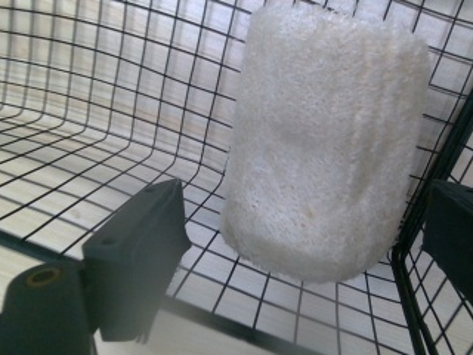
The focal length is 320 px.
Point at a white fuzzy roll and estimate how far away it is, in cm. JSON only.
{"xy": [336, 70], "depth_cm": 8.2}
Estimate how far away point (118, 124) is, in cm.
17.0
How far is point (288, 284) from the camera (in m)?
0.18
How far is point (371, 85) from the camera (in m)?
0.08
